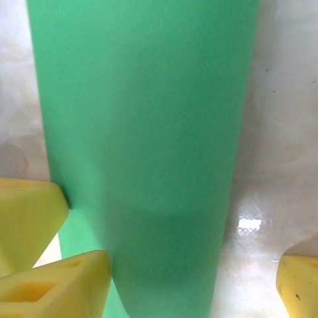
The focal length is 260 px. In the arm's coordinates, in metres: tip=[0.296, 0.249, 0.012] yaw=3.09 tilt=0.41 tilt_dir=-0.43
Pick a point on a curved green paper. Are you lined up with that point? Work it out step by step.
Curved green paper: pixel (143, 133)
Spot straight below the gripper: (198, 262)
Offset right in the image ≈ -0.015 m
Offset up in the image ≈ 0.046 m
Image right, in the arm's axes = (cos(yaw), sin(yaw)) = (cos(3.09), sin(3.09)) = (-0.999, 0.052)
Image up, in the arm's axes = (-sin(yaw), cos(yaw)) = (-0.052, -0.999)
Move = offset right × image right + offset up × image up = -0.015 × (-0.999, 0.052) + 0.046 × (-0.052, -0.999) = (0.013, -0.047) m
Goal = tip + move = (0.296, 0.249) + (0.013, -0.047) = (0.309, 0.202) m
Distance to move = √(0.013² + (-0.047)²) = 0.049 m
Lined up (within 0.02 m)? 0.049 ≥ 0.02, so no
